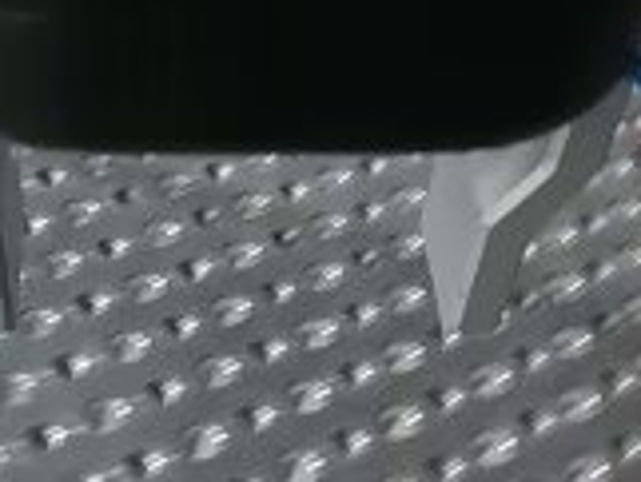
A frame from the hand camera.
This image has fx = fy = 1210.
Operator: Does pixel <205, 368> sit beyond the 10 centimetres mark from the camera? Write 1 for yes and 0 for no.
Robot: 1
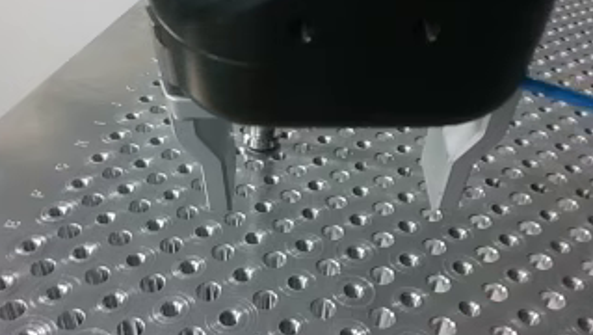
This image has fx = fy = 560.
Operator: Does pixel <328, 309> sit beyond the 9 centimetres mark from the camera? Write 1 for yes and 0 for no.
Robot: 1
